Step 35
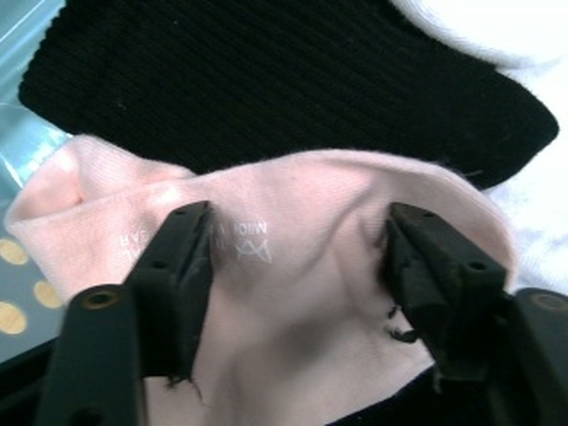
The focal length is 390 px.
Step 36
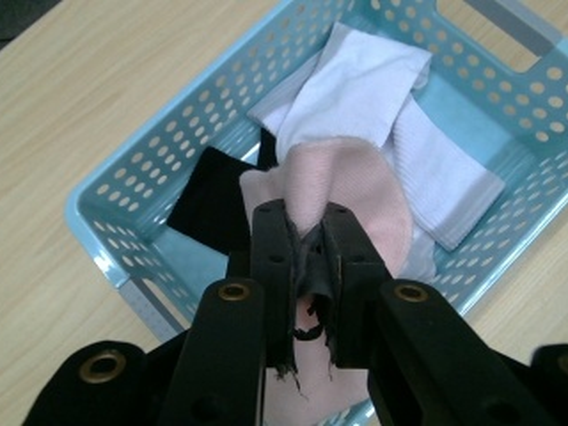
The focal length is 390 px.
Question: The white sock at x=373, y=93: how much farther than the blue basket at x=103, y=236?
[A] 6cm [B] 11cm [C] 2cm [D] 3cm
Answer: A

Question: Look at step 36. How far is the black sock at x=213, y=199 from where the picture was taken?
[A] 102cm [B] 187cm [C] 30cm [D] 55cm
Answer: C

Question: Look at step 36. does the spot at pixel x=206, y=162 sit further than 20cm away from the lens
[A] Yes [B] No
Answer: A

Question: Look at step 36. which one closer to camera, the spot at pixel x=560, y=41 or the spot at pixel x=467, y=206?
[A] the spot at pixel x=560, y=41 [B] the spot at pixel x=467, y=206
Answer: A

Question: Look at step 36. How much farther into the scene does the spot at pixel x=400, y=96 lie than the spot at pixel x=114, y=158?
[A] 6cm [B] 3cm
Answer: A

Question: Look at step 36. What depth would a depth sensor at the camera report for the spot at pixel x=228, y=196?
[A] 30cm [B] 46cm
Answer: A

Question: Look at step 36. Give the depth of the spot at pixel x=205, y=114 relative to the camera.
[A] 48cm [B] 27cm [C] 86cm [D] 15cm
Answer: B

